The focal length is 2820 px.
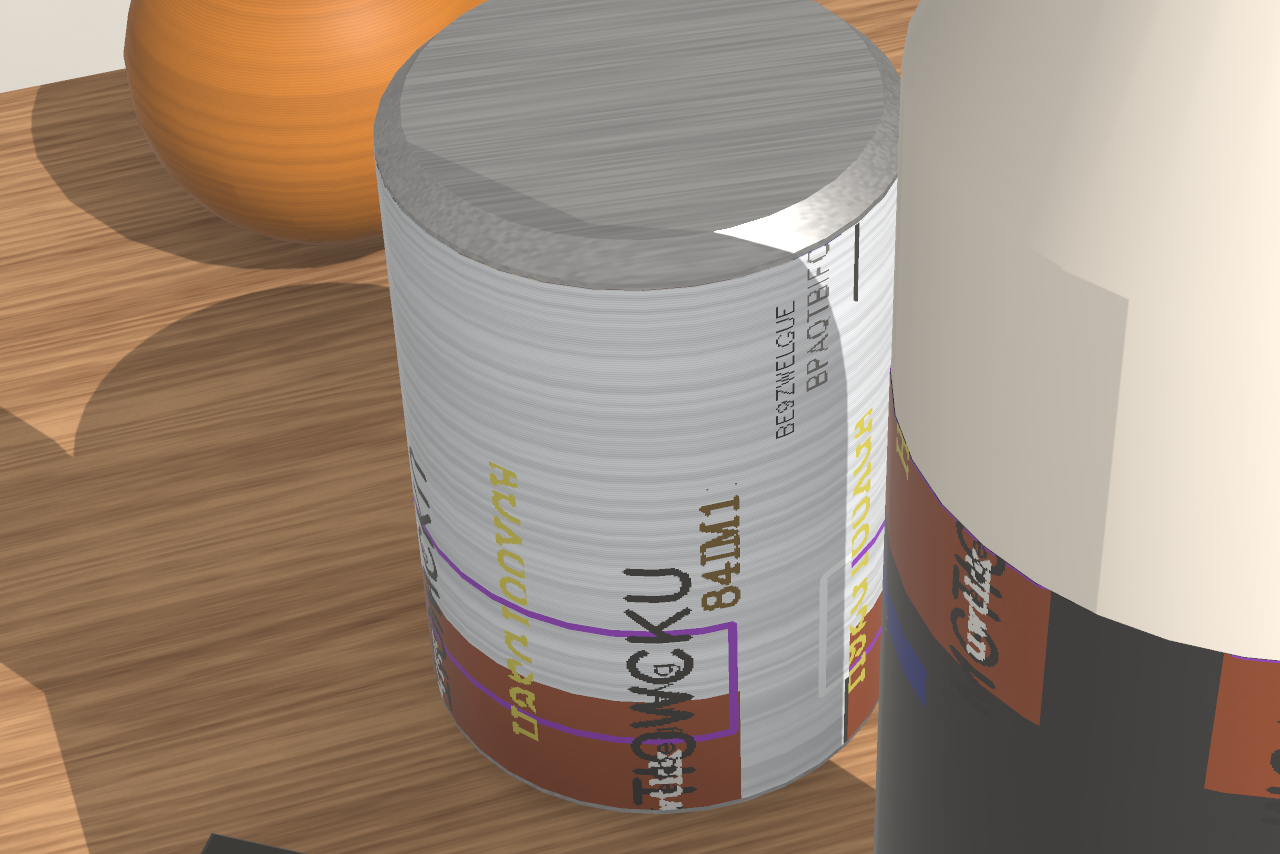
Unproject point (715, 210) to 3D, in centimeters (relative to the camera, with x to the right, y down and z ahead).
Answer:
(1.0, -2.8, 36.4)

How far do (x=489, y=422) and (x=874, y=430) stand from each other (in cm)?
5.6

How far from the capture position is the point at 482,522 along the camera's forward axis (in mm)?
399

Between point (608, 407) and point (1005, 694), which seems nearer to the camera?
point (1005, 694)

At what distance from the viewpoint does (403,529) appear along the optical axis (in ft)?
1.580

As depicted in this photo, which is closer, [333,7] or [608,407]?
[608,407]

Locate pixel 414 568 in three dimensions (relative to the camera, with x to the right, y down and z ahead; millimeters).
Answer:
(-38, 24, 474)

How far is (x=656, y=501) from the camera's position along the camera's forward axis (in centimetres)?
38.4

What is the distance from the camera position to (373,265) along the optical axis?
53.7 cm

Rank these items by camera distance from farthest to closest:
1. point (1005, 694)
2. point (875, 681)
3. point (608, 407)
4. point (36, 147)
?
point (36, 147)
point (875, 681)
point (608, 407)
point (1005, 694)

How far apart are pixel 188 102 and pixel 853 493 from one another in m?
0.166

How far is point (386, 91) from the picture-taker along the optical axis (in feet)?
1.288

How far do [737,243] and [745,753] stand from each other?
9.4 centimetres

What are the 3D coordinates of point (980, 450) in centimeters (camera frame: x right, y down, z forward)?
(3.0, 0.2, 25.1)

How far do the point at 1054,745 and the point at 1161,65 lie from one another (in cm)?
7.2

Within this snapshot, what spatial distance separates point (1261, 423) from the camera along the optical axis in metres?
0.229

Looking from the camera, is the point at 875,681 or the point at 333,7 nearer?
the point at 875,681

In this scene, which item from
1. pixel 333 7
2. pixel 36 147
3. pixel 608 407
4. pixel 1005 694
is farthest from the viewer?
pixel 36 147

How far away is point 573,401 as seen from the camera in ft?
1.226

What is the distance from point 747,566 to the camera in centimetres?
39.5

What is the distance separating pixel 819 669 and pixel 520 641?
0.147 ft

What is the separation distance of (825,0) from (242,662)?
0.721 feet

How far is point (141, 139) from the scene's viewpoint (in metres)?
0.571
